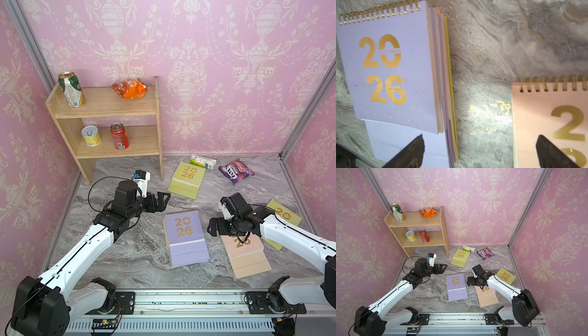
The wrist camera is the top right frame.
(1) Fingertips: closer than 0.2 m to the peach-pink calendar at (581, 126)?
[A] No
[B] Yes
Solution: [B] Yes
